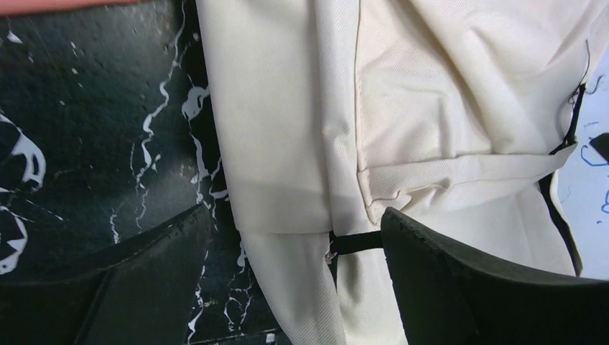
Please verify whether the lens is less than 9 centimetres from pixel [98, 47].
no

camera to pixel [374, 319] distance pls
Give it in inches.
7.4 inches

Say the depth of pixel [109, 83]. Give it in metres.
0.166 metres

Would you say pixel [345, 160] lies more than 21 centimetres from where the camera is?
no

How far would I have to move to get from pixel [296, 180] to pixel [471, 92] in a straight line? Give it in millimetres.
124 millimetres

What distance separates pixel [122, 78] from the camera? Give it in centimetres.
16.8 centimetres

